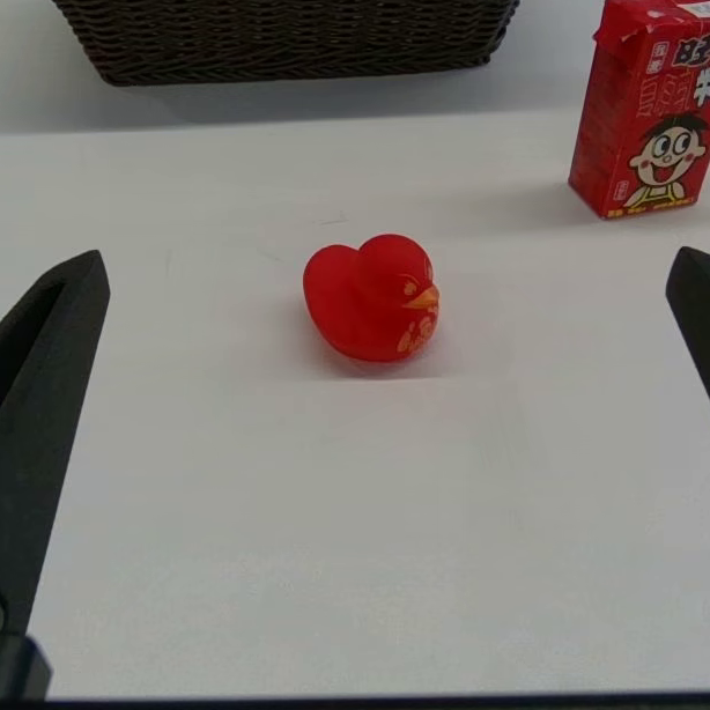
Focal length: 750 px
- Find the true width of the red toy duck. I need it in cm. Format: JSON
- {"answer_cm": 4.4}
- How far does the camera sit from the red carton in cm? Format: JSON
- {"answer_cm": 27.1}
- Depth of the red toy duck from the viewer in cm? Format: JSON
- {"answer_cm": 24.3}
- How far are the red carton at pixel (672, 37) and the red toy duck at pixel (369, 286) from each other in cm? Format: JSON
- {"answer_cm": 14.7}
